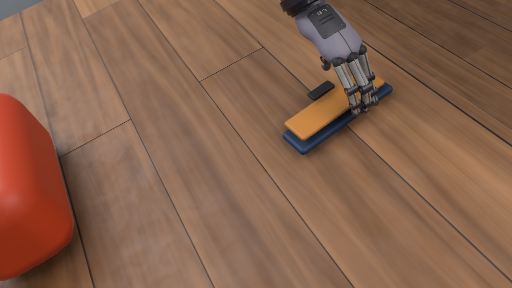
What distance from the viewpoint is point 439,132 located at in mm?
556

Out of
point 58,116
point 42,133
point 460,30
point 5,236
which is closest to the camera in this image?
point 5,236

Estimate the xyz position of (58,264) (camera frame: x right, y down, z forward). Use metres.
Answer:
(-0.260, 0.159, 0.564)

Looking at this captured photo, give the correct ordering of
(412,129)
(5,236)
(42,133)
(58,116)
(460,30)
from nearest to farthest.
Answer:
(5,236) → (412,129) → (42,133) → (58,116) → (460,30)

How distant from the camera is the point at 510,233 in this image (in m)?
0.454

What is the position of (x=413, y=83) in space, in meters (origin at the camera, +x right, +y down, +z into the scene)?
(0.228, -0.088, 0.620)

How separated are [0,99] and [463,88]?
1.477 m

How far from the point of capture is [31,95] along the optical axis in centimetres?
83.3

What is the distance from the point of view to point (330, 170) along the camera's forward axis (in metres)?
0.558

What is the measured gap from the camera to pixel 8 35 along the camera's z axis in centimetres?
101.9

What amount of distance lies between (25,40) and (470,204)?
38.07 inches

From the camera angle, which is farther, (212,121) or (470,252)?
(212,121)

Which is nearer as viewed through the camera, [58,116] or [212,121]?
[212,121]

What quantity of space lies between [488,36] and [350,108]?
1.403 m

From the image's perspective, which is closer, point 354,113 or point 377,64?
point 354,113

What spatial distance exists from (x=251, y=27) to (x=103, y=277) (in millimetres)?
504

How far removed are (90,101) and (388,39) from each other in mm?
1410

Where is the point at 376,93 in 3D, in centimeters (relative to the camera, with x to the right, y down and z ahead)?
(15.5, -6.5, 55.1)

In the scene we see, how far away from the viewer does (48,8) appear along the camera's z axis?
1.061 m

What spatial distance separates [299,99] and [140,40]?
39.4 cm

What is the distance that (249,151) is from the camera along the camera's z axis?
61.1 centimetres

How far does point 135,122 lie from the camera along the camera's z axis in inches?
27.94

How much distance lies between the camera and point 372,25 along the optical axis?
1912 mm
